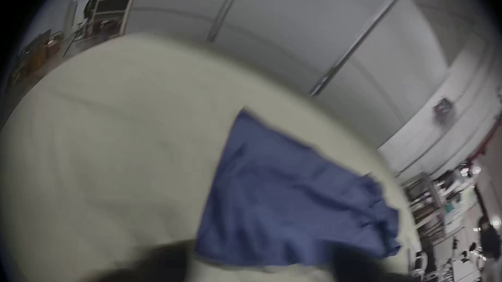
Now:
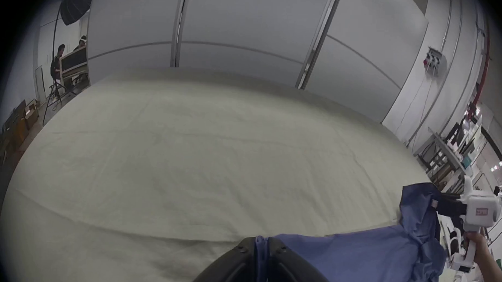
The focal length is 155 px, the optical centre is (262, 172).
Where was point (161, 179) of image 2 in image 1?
[209, 111]
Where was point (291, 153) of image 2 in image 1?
[298, 131]
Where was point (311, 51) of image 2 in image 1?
[332, 67]
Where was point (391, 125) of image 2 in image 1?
[387, 154]
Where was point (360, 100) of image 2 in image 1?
[363, 122]
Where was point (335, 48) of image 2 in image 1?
[352, 71]
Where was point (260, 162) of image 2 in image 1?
[277, 127]
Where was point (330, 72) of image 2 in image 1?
[343, 89]
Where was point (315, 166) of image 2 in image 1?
[312, 145]
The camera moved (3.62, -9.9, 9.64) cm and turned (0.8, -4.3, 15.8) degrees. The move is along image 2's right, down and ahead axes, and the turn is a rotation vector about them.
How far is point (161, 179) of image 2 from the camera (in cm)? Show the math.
Match in image 1: (209, 111)
Lens distortion: too large to triangulate
Depth by eye ≈ 19.9 cm
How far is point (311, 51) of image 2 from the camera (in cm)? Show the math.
Match in image 1: (332, 67)
Lens distortion: too large to triangulate
Depth by eye ≈ 92.1 cm
